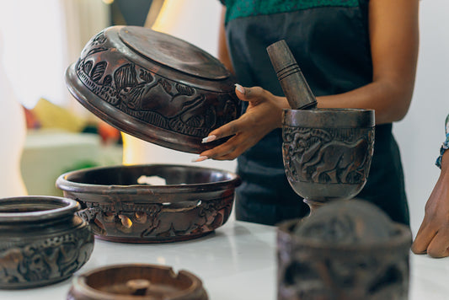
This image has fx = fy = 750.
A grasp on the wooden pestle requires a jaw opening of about 0.038 m.
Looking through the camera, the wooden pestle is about 1.172 m away.
